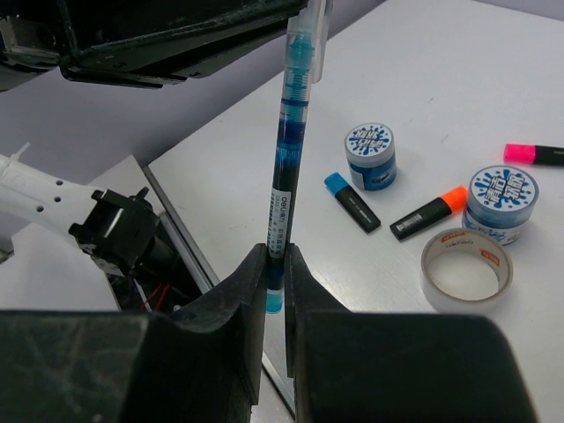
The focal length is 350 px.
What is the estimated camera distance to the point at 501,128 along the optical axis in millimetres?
484

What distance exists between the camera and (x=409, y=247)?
16.64 inches

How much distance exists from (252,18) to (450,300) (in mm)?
320

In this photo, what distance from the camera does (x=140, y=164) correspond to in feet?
2.33

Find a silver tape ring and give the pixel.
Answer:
(465,265)

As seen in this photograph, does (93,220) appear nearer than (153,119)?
Yes

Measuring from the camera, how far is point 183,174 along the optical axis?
2.037ft

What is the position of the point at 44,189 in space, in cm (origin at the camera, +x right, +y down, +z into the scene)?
(-27.0, -2.1, 37.7)

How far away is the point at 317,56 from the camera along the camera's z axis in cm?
11.6

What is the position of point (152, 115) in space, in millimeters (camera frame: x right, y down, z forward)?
(-268, -183, 669)

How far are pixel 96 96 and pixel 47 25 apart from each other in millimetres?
558

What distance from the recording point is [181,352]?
1.61 inches

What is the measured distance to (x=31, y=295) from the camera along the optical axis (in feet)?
1.82

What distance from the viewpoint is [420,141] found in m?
0.51

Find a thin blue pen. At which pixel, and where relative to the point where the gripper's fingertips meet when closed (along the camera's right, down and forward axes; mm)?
(288, 166), offset (5, -34, -22)

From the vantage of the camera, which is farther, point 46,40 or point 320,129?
point 320,129

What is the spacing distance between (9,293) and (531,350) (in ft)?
2.44

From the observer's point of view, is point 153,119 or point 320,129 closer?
point 320,129

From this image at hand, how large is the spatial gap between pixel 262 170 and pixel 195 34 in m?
0.46
